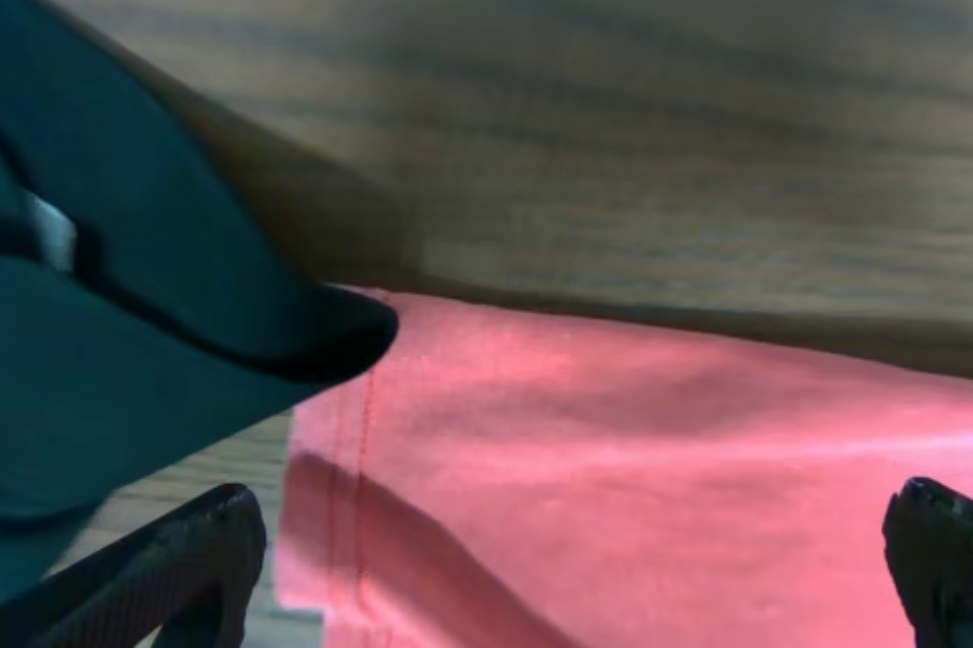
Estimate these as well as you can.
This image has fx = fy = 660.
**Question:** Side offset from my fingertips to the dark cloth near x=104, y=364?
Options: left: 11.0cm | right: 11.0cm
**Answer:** left: 11.0cm

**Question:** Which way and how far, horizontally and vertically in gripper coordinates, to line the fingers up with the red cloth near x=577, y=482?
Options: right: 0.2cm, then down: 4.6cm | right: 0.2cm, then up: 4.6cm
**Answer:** right: 0.2cm, then down: 4.6cm

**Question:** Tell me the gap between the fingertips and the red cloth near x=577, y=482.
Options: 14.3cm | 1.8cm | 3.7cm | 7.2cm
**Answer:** 7.2cm

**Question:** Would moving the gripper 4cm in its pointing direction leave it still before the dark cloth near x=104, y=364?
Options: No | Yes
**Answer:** Yes

